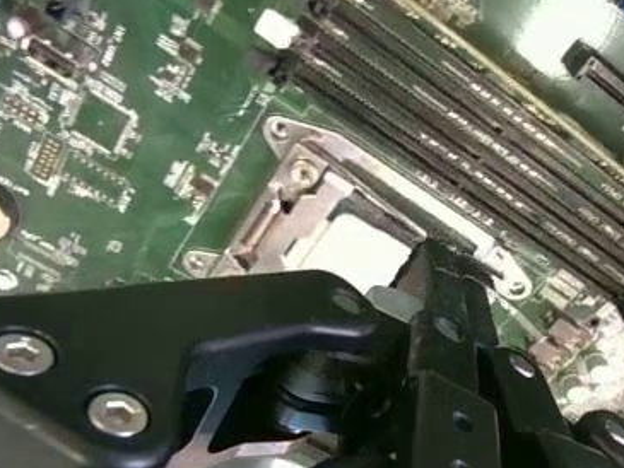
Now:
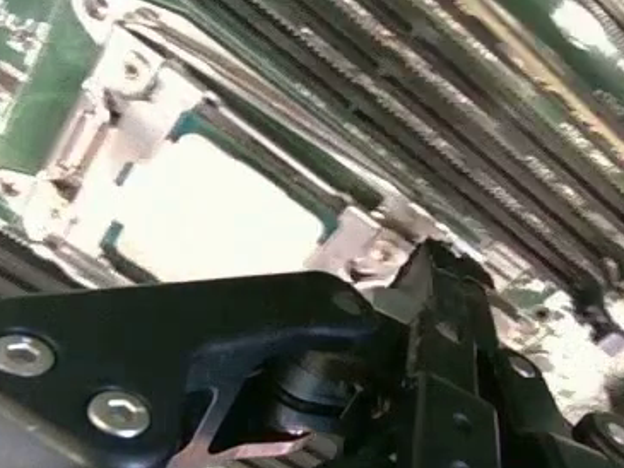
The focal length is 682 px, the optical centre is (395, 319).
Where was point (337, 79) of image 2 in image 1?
[447, 167]
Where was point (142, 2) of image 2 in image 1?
[312, 127]
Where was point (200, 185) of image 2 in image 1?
[348, 249]
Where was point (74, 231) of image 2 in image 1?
hidden
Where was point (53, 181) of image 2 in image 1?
[235, 256]
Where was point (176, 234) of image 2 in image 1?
hidden
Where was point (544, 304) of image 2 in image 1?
[596, 314]
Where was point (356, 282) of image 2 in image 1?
hidden
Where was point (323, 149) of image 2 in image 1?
[437, 217]
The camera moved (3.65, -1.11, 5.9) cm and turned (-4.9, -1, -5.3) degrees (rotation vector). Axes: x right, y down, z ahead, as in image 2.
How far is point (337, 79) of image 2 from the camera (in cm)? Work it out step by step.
Match in image 1: (447, 167)
Lens distortion: small
With the camera's turn undone = (447, 167) rotated by (4.9, 1, 5.3) degrees = (477, 110)
Parallax in x = 477 − 337 = 140 px
Pixels from centre = 477 − 395 = 82 px
Depth = (focal length × move right − pixels from centre × move ahead) / parallax = (682 × 3.65 − 82 × 5.9) / 140 = (2489.3 − 483.8) / 140 = 2005.5 / 140 = 14.3 cm
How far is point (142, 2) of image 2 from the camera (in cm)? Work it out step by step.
Match in image 1: (312, 127)
Lens distortion: small
With the camera's turn undone = (312, 127) rotated by (4.9, 1, 5.3) degrees = (343, 56)
Parallax in x = 343 − 142 = 201 px
Pixels from centre = 343 − 395 = -52 px
Depth = (focal length × move right − pixels from centre × move ahead) / parallax = (682 × 3.65 − (-52) × 5.9) / 201 = (2489.3 − (-306.8)) / 201 = 2796.1 / 201 = 13.9 cm
